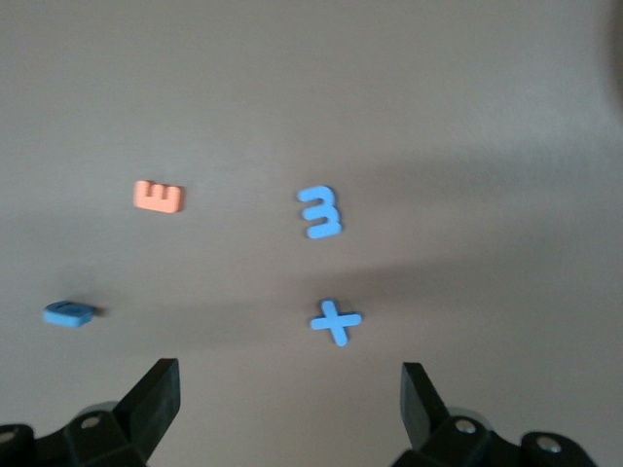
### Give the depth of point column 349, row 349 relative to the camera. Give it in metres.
0.297 metres

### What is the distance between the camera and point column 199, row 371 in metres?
0.305 metres

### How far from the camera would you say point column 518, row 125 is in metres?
0.265 metres

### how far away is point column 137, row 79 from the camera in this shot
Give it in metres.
0.270 metres

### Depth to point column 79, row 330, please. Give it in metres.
0.304 metres

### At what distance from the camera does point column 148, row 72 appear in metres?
0.269 metres

